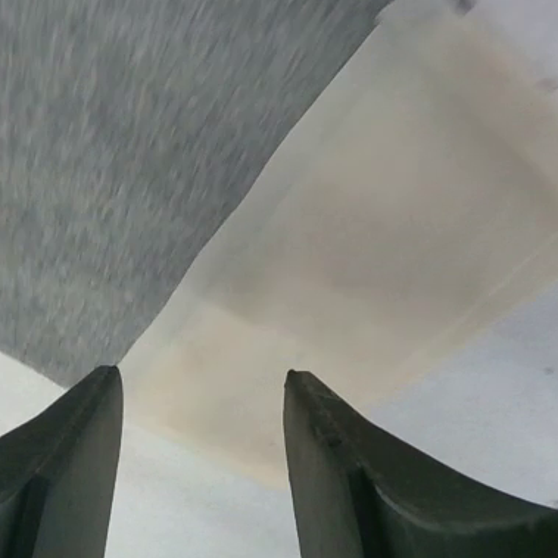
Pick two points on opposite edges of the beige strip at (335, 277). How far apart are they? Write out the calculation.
True size ≈ 15.2 cm
Opposite edges: (159, 430), (545, 97)
Size in the image = √((545 - 159)² + (430 - 97)²) = 510 px
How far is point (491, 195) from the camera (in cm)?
16.1
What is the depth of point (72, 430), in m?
0.100
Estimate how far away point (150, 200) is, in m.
0.171
